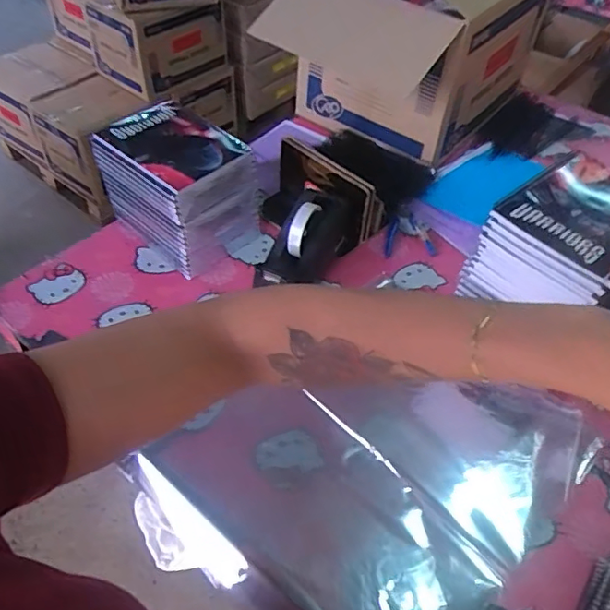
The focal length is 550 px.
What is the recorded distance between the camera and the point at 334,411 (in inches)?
29.73

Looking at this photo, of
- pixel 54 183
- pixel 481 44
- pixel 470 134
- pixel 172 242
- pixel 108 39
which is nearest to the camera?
pixel 172 242

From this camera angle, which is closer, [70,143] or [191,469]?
[191,469]

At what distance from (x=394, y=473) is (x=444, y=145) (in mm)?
703

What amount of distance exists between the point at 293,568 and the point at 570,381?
1.482 ft

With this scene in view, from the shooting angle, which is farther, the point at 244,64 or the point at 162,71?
the point at 244,64

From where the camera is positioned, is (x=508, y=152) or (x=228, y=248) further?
(x=508, y=152)

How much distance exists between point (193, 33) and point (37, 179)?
1.021 meters

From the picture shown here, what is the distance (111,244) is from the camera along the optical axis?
36.57 inches

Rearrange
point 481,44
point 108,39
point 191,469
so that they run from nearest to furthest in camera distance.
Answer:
point 191,469 → point 481,44 → point 108,39

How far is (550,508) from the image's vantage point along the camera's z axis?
2.222 ft

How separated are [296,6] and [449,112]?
35.4 centimetres

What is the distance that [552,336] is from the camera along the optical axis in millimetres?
308

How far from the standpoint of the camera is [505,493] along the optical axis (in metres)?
0.679

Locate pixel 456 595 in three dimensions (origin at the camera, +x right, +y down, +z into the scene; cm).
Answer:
(16.6, 31.9, 60.8)

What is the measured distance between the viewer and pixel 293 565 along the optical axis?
63.6cm

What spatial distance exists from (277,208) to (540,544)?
0.714 meters

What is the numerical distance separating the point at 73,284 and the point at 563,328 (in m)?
0.781

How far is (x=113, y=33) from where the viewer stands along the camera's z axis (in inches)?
79.80

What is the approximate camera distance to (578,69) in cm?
245.0

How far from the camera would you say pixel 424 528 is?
655 mm

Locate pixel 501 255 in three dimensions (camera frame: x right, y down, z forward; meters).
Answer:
(0.246, -0.063, 0.695)

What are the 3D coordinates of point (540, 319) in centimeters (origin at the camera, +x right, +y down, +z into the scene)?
(13.5, 0.8, 31.8)
